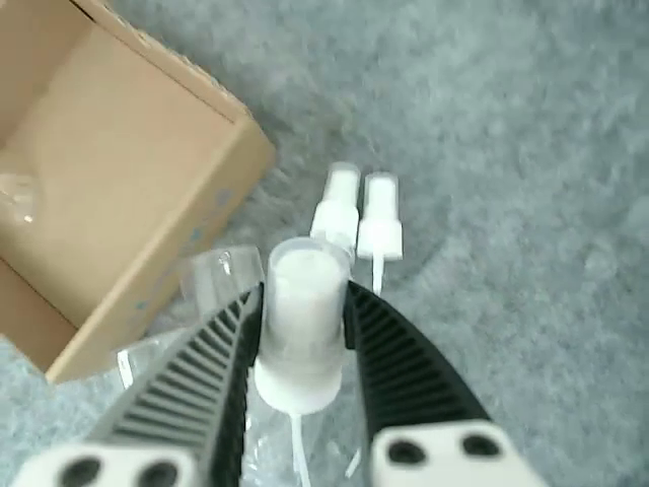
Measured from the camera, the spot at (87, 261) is 0.275 metres away.
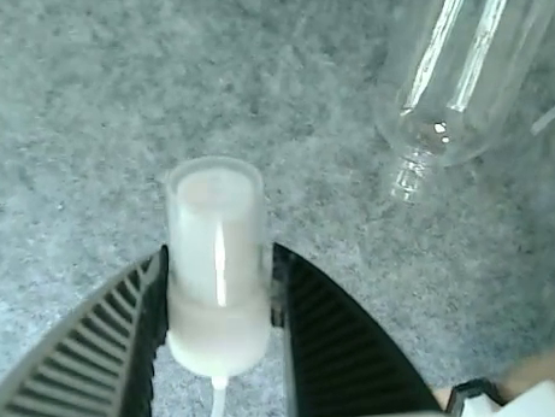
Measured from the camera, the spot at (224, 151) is 0.218 metres away.
